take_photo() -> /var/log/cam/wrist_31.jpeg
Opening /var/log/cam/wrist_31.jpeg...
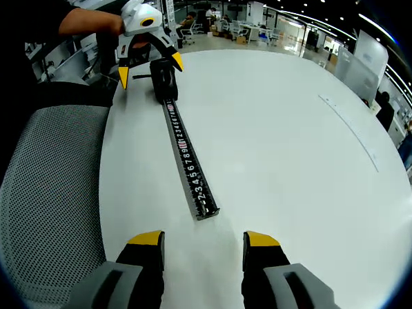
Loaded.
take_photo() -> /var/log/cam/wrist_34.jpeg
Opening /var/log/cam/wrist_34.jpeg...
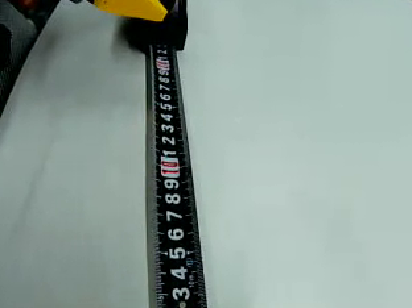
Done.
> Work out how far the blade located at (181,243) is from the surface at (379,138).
16.9 cm
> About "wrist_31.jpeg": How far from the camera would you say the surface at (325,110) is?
26.2 cm
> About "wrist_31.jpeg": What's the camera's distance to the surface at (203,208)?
14.2 cm
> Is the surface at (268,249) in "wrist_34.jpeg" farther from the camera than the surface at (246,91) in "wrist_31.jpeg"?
No
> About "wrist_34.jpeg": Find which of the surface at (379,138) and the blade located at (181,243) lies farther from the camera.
The surface at (379,138)
